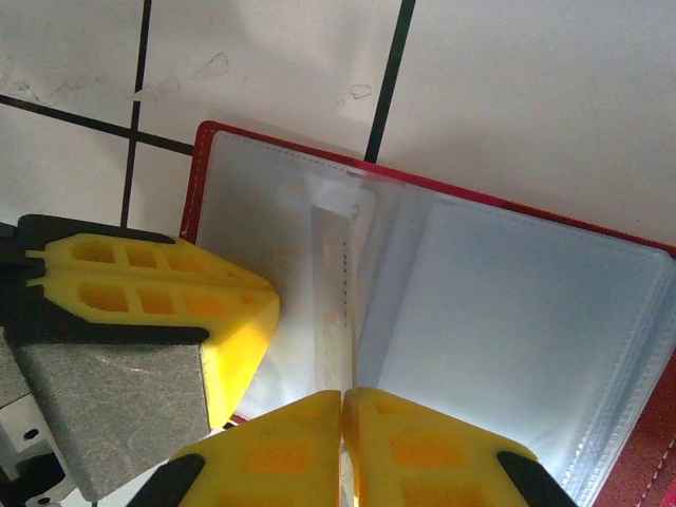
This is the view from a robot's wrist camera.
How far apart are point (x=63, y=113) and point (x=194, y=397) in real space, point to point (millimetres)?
About 148 mm.
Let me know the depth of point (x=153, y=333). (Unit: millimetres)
About 92 mm.
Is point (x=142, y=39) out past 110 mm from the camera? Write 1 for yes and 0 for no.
1
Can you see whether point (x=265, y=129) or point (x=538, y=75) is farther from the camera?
Point (x=265, y=129).
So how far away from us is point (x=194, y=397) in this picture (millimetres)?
About 104 mm.
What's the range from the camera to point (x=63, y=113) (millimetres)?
About 179 mm.
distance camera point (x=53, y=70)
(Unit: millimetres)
About 178 mm.
